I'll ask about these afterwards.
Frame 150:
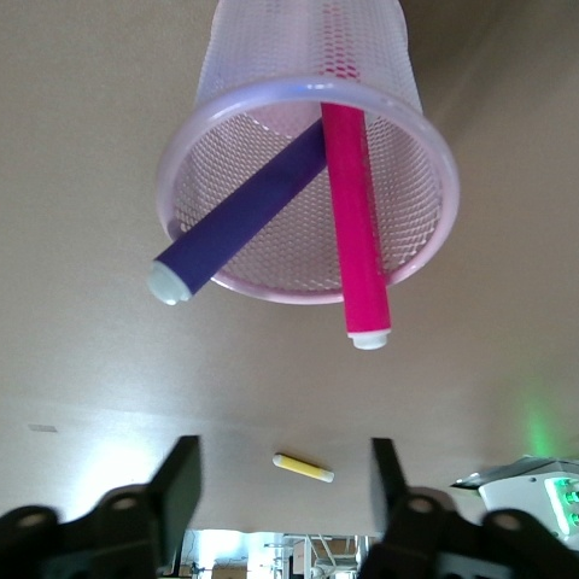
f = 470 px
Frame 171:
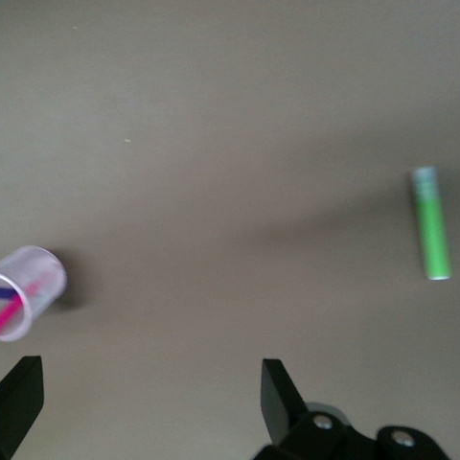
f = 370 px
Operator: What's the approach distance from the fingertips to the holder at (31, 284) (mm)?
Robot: Around 279 mm
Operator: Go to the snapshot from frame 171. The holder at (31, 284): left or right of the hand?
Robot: Left
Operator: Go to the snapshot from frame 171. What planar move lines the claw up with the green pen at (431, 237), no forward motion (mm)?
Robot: 294 mm to the right, 24 mm up
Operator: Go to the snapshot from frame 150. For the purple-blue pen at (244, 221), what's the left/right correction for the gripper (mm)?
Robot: 12 mm to the left
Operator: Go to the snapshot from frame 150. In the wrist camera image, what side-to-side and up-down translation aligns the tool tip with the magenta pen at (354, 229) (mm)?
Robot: 21 mm to the right, 80 mm up
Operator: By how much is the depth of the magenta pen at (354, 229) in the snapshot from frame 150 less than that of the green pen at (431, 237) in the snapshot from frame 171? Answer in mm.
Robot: 267 mm
